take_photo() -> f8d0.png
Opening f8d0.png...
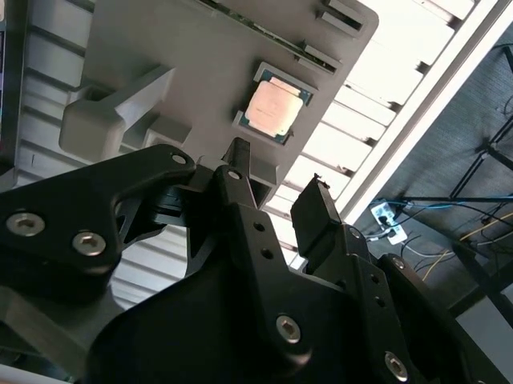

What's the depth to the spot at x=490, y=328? 149.3 centimetres
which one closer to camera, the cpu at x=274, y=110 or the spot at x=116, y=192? the spot at x=116, y=192
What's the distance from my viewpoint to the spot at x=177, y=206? 10.5 centimetres
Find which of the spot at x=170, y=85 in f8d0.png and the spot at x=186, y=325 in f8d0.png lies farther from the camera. the spot at x=170, y=85 in f8d0.png
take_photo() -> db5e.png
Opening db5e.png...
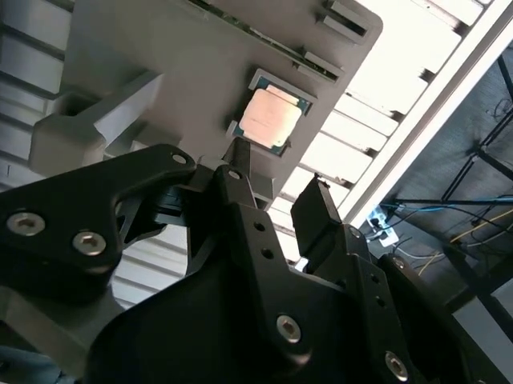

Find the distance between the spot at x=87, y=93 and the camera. 27.0 centimetres
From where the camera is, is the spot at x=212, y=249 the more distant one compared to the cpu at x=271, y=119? nope
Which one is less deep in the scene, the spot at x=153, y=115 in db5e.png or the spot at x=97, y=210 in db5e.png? the spot at x=97, y=210 in db5e.png
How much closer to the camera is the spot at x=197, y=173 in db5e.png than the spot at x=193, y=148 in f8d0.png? 20.8 centimetres
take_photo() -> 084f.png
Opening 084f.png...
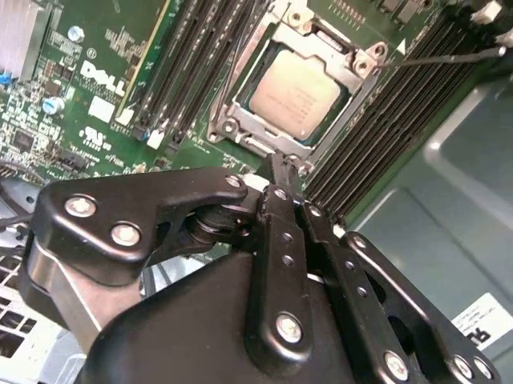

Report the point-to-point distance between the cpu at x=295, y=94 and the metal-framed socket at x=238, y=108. 3.4 centimetres
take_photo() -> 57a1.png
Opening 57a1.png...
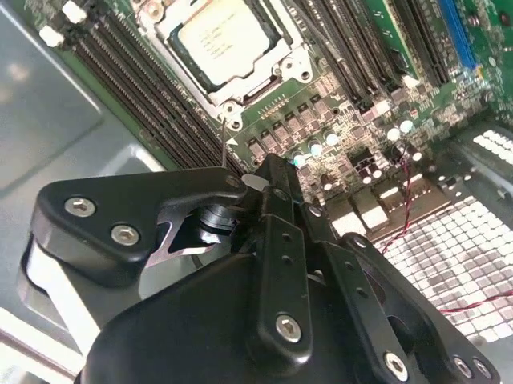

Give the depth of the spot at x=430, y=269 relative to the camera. 18.2 centimetres
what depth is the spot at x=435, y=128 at 22.0 centimetres
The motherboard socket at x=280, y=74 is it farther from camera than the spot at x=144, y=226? yep
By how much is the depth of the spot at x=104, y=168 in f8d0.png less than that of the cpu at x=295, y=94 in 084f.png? 9.7 centimetres
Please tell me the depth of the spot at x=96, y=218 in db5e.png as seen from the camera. 7.1 centimetres
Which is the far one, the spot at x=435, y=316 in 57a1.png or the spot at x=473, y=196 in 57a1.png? the spot at x=473, y=196 in 57a1.png
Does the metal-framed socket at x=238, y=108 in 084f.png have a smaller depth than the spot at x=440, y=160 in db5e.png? yep
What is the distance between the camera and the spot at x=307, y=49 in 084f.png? 17.4 centimetres
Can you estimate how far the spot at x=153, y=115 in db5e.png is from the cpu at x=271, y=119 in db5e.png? 10.5 centimetres
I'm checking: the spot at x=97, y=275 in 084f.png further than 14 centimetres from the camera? nope
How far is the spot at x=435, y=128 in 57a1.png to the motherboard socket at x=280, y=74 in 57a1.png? 11.5 centimetres
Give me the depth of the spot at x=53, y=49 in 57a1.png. 19.6 centimetres
